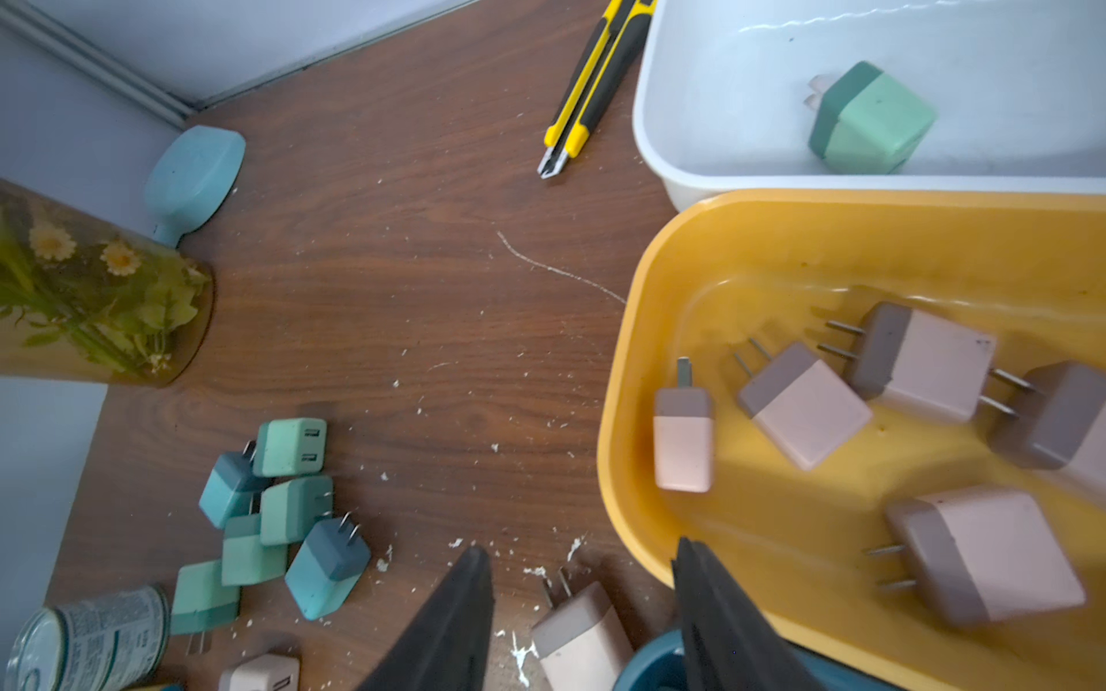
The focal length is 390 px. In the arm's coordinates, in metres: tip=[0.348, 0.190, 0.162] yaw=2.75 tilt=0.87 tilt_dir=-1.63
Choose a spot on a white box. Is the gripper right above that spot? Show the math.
White box: pixel (665, 132)
Going straight down, the gripper lands at: (639, 538)
Error right in the image ~ 0.025 m
Error up in the image ~ 0.213 m
Image right, in the arm's axes = (cos(yaw), sin(yaw)) = (cos(2.75), sin(2.75)) = (-0.924, 0.382)
Image up, in the arm's axes = (-sin(yaw), cos(yaw)) = (-0.382, -0.924)
Move = error right * image right + error up * image up = 0.025 * (-0.924, 0.382) + 0.213 * (-0.382, -0.924) = (-0.104, -0.187) m
Goal = tip + move = (0.348, 0.190) + (-0.104, -0.187) = (0.244, 0.003) m
Distance to move = sqrt((-0.104)**2 + (-0.187)**2) = 0.214 m
Lined up (within 0.02 m)? 0.214 >= 0.02, so no
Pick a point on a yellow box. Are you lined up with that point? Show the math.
Yellow box: pixel (622, 383)
Going straight down, the gripper lands at: (639, 538)
Error right in the image ~ -0.005 m
Error up in the image ~ 0.064 m
Image right, in the arm's axes = (cos(yaw), sin(yaw)) = (cos(2.75), sin(2.75)) = (-0.924, 0.382)
Image up, in the arm's axes = (-sin(yaw), cos(yaw)) = (-0.382, -0.924)
Move = error right * image right + error up * image up = -0.005 * (-0.924, 0.382) + 0.064 * (-0.382, -0.924) = (-0.020, -0.061) m
Goal = tip + move = (0.348, 0.190) + (-0.020, -0.061) = (0.328, 0.129) m
Distance to move = sqrt((-0.020)**2 + (-0.061)**2) = 0.064 m
Lined up (within 0.02 m)? 0.064 >= 0.02, so no
